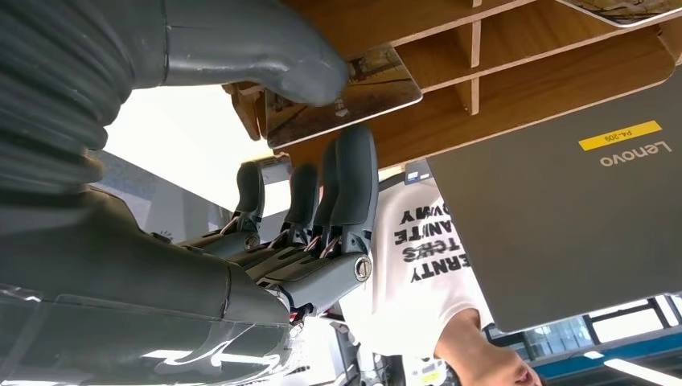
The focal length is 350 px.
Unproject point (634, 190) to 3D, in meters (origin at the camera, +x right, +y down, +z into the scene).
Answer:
(0.253, -0.006, 0.295)

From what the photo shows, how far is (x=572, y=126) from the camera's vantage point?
1.107 ft

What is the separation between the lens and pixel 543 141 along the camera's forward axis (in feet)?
1.11

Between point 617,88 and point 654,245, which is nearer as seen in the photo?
point 617,88

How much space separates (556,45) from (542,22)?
13 millimetres

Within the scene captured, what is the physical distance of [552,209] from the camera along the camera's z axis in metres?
0.30

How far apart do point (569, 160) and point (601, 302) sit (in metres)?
0.13

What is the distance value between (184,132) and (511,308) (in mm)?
338

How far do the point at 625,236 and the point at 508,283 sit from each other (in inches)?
4.03

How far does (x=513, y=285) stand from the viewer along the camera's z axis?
0.28 metres

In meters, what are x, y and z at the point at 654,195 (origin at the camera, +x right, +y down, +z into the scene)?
(0.265, -0.001, 0.290)

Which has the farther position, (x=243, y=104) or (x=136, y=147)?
(x=136, y=147)

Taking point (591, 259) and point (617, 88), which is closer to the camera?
point (617, 88)

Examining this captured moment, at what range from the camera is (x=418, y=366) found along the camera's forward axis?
1793mm

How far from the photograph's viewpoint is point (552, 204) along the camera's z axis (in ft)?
1.00

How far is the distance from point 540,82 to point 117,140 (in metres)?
0.35

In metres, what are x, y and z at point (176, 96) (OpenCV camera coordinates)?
(-0.142, -0.088, 0.301)

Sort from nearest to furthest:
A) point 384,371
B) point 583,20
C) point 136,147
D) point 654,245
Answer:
point 583,20 < point 654,245 < point 136,147 < point 384,371

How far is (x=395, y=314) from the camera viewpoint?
2.691 feet

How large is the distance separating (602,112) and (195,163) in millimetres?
434

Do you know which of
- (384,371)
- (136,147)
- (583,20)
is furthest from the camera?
(384,371)

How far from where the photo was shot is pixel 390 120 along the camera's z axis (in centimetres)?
17.6

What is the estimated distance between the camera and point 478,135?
166 millimetres
